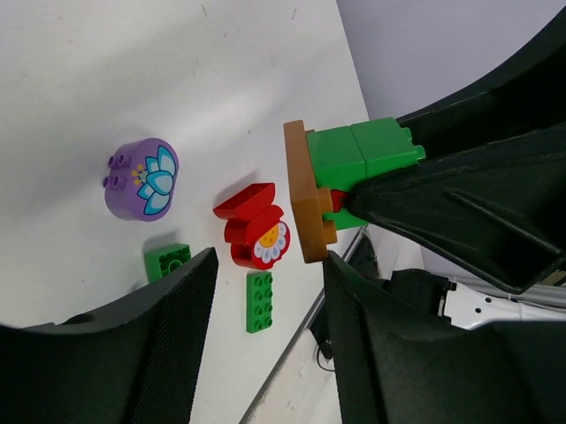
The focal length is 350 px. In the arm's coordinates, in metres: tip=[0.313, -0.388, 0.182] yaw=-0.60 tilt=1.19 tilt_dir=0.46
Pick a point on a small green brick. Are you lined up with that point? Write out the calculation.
Small green brick: pixel (258, 291)
Spot straight below the gripper: (268, 255)
Offset right in the image ≈ 0.170 m (measured parallel to the ground, though from here the point appears left of the landing spot)
Offset up in the image ≈ -0.053 m
Image right, in the arm's axes = (cos(yaw), sin(yaw)) = (cos(-0.60), sin(-0.60)) = (0.825, -0.565)
Image up, in the arm's axes = (-sin(yaw), cos(yaw)) = (0.565, 0.825)
Move = offset right × image right + offset up × image up = 0.170 × (0.825, -0.565) + (-0.053) × (0.565, 0.825) = (0.110, -0.140) m
Target = tip + move = (0.313, -0.388) + (0.110, -0.140) = (0.423, -0.528) m
Distance to move = √(0.110² + (-0.140)²) = 0.178 m
Lined up (within 0.02 m)? 0.178 ≥ 0.02, so no
